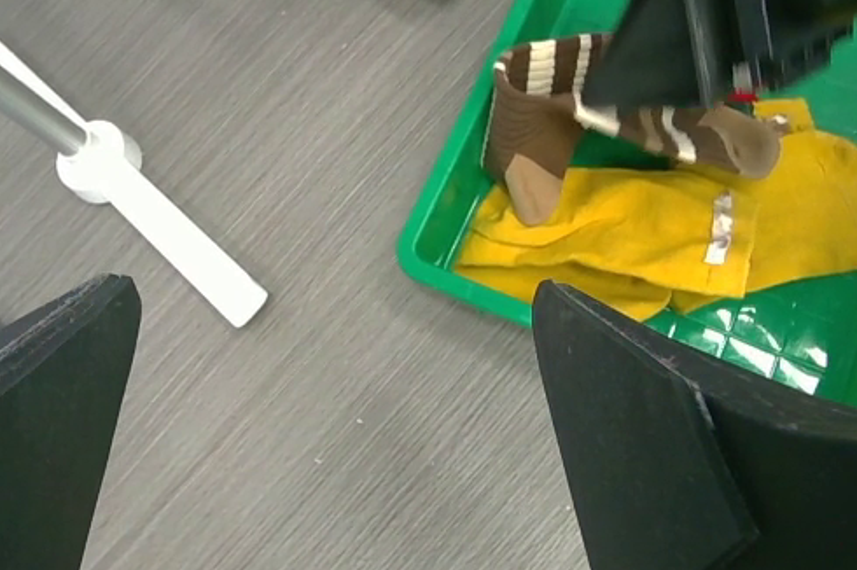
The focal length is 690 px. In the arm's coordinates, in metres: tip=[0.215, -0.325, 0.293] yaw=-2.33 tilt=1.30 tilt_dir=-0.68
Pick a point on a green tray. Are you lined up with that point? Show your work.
Green tray: at (829, 336)
Going straight down, the gripper lands at: (476, 424)
Offset right in the image ≈ 0.188 m
Offset up in the image ≈ 0.036 m
Image right, in the arm's axes = (cos(yaw), sin(yaw)) = (cos(-2.33), sin(-2.33)) = (-0.688, -0.725)
Image up, in the arm's axes = (-sin(yaw), cos(yaw)) = (0.725, -0.688)
Move = offset right × image right + offset up × image up = 0.188 × (-0.688, -0.725) + 0.036 × (0.725, -0.688) = (-0.103, -0.161) m
Goal = tip + move = (0.215, -0.325) + (-0.103, -0.161) = (0.112, -0.486) m
Distance to move = √((-0.103)² + (-0.161)²) = 0.191 m
Lined up (within 0.02 m)? 0.191 ≥ 0.02, so no
